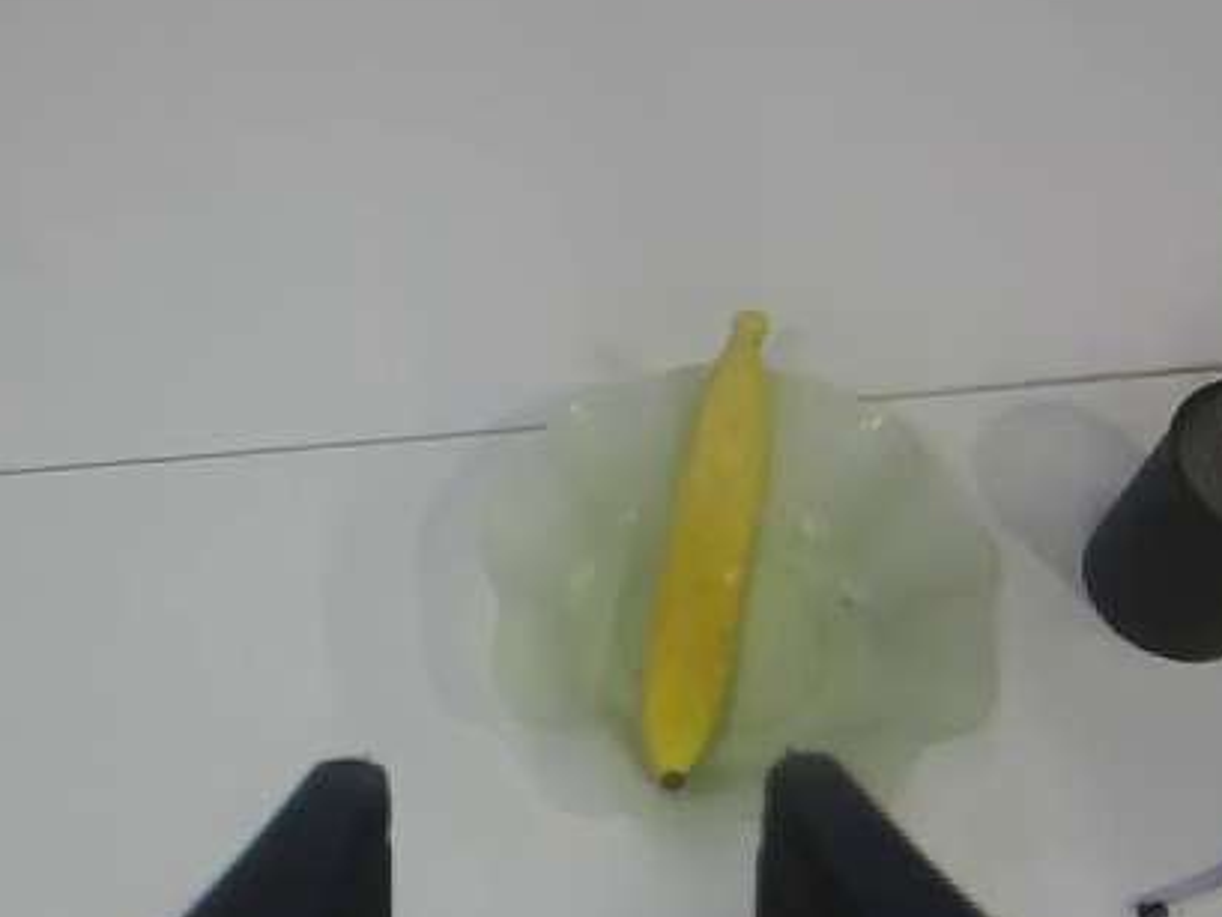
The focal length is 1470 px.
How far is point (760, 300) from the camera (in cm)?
74.6
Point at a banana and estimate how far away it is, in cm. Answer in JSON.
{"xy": [721, 479], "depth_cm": 63.2}
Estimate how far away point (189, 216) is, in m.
0.76
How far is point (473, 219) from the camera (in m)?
0.77
